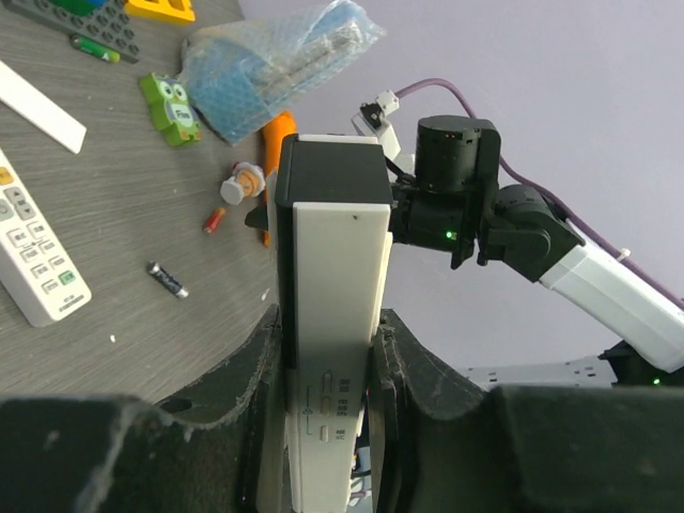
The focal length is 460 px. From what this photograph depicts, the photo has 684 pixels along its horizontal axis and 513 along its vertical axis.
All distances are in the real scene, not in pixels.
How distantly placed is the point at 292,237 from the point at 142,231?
0.346 metres

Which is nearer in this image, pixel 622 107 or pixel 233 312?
pixel 233 312

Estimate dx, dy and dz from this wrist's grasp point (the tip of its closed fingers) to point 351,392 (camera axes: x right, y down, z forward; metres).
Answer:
(0.005, 0.018, -0.026)

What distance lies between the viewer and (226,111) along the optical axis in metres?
0.535

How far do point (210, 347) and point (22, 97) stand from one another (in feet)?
0.805

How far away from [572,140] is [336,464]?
2.409 feet

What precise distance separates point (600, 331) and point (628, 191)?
242 millimetres

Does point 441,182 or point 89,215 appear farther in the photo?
point 441,182

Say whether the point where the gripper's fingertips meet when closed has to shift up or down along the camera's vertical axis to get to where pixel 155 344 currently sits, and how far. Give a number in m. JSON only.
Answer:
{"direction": "down", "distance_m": 0.052}

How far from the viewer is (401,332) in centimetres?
11.5

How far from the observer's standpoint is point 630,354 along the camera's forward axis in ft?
1.609

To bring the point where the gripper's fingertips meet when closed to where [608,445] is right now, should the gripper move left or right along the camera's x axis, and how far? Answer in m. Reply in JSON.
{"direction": "right", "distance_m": 0.021}

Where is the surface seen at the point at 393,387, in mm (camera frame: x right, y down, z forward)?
(9, 24, 83)

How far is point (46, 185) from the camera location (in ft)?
1.053

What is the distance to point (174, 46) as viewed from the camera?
1.755 feet

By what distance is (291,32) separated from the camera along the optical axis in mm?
502

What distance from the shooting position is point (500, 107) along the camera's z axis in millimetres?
747

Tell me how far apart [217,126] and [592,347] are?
70.9cm

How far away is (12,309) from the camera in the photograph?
0.893 feet

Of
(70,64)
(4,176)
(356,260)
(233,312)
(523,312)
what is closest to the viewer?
(356,260)

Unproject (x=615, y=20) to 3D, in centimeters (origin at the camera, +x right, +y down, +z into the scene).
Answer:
(40.9, -35.3, 68.4)

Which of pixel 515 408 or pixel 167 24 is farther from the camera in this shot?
pixel 167 24

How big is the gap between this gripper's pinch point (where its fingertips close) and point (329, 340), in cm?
4.0

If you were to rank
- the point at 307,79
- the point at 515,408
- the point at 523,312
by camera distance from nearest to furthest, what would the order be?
the point at 515,408 < the point at 307,79 < the point at 523,312

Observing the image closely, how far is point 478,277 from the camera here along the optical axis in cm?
81.9

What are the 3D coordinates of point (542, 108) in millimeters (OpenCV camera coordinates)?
(320, -236, 734)

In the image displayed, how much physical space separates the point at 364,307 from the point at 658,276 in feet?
2.695
